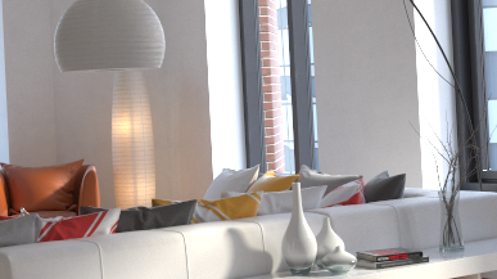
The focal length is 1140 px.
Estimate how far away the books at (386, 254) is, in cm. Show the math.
Opposite edges: (356, 256), (423, 254)
Real size ≈ 30.0 cm
Size in pixels = sqrt((423 - 356)^2 + (256 - 254)^2) = 67 px
Depth = focal length * real size / size in pixels = 1140 * 30.0 / 67 = 510.4 cm
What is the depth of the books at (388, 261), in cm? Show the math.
Opposite edges: (356, 260), (429, 259)
Real size ≈ 33.0 cm
Size in pixels = sqrt((429 - 356)^2 + (260 - 259)^2) = 73 px
Depth = focal length * real size / size in pixels = 1140 * 33.0 / 73 = 515.3 cm
